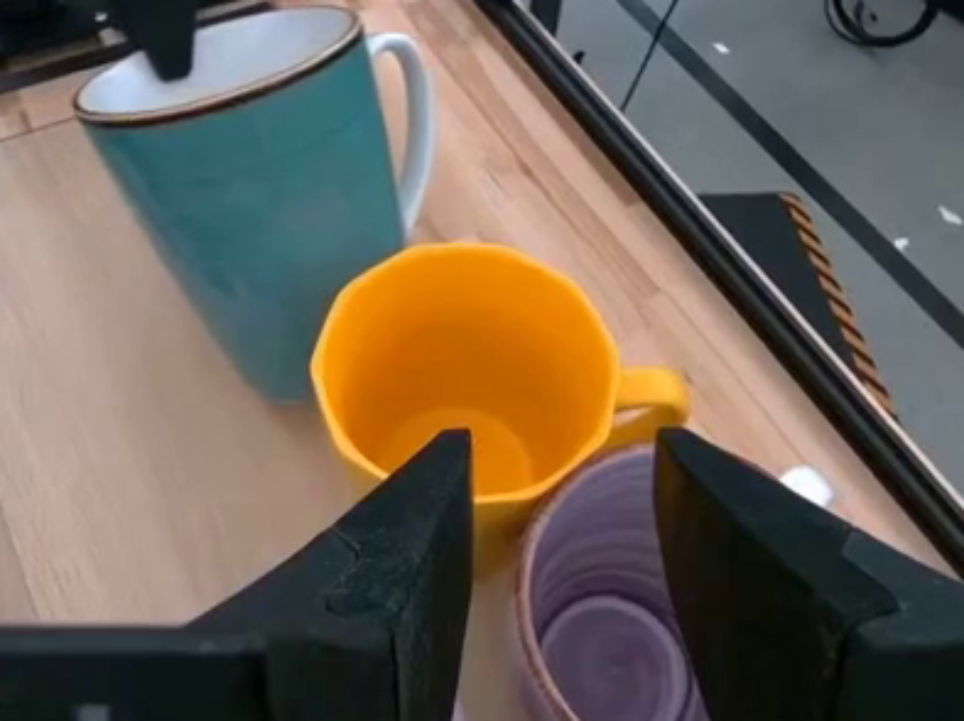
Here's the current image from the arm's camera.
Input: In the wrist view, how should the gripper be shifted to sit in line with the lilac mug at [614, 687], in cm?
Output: Roughly 2.8 cm to the right and 14.8 cm down.
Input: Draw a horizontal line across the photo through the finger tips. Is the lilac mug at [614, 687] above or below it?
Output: The lilac mug at [614, 687] appears below the finger tips in the photo.
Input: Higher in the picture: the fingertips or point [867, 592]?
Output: The fingertips are higher in the picture.
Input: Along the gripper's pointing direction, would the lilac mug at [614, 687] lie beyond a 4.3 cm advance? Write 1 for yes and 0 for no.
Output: 1
